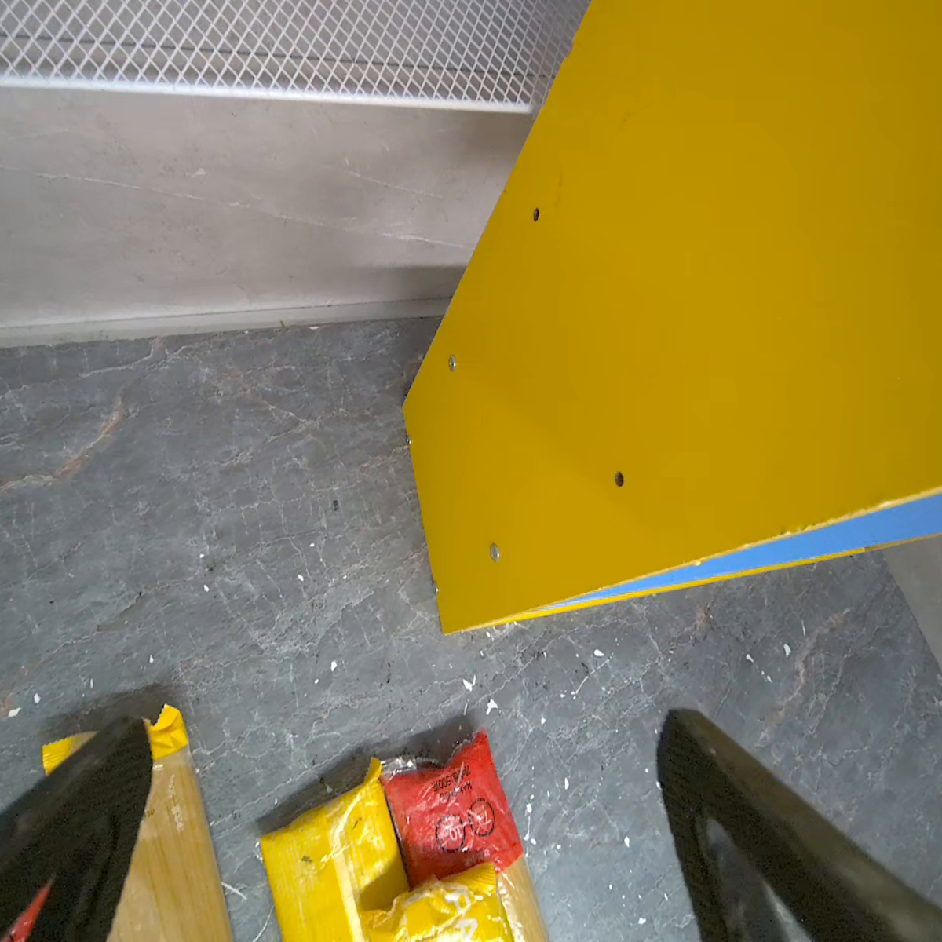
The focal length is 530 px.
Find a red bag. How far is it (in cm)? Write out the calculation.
Location: (452, 819)
Edge pixels: (396, 830), (505, 797)
Apparent size = √((505 − 396)² + (830 − 797)²) = 114 px
True size ≈ 8.0 cm
Distance = focal length × true size / apparent size = 530 × 8.0 / 114 = 37.2 cm
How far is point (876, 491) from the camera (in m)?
0.125
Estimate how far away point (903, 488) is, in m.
0.120
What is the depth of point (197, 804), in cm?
35.1
